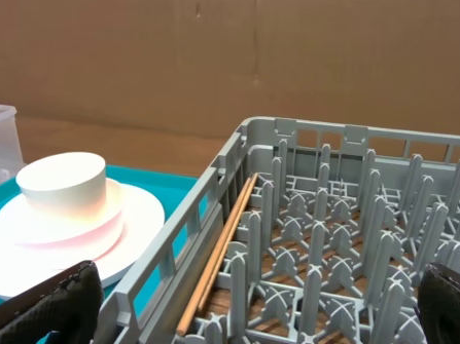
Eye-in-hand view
Left or right of the claw is the thin wooden stick at (x=220, y=252)?
left

How far to go forward till I'm level with the thin wooden stick at (x=220, y=252)?
about 18.2 centimetres

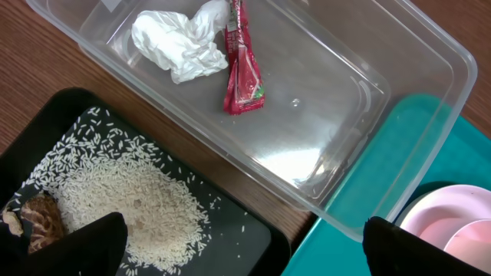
Left or right of the claw is the black tray at (x=46, y=130)?
left

How far to go forward till I'm level with the black tray at (x=46, y=130)?
about 14.3 centimetres

